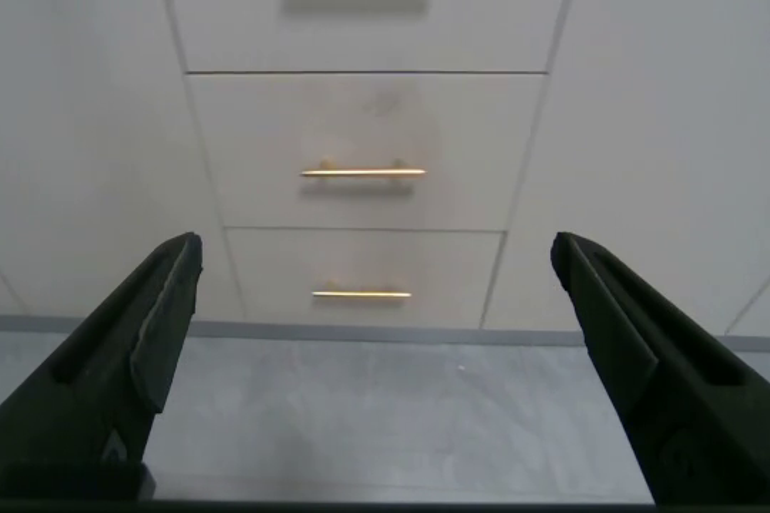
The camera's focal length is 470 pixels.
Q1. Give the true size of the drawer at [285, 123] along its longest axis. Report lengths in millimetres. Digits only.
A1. 411

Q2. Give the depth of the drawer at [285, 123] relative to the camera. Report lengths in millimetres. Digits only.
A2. 582

